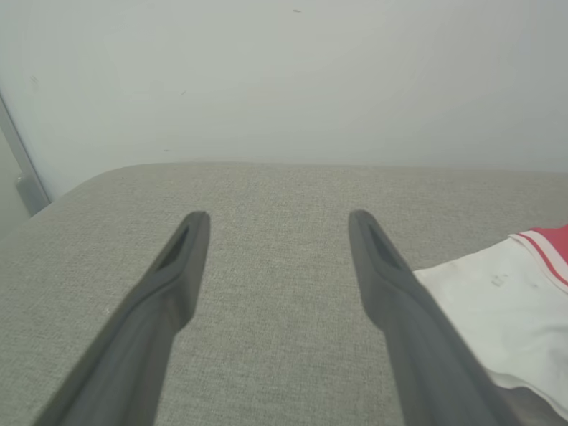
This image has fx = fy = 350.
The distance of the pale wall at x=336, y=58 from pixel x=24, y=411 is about 54 cm.
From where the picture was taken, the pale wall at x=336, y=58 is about 53 cm away.
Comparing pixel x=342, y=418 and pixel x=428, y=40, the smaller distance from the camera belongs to pixel x=342, y=418.
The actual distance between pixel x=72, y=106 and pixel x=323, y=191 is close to 58 cm.
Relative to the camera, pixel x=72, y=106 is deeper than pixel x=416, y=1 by 21 cm.
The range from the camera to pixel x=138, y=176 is 45 cm.
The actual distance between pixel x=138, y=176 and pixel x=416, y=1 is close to 45 cm.
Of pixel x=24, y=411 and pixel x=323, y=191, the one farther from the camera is pixel x=323, y=191.
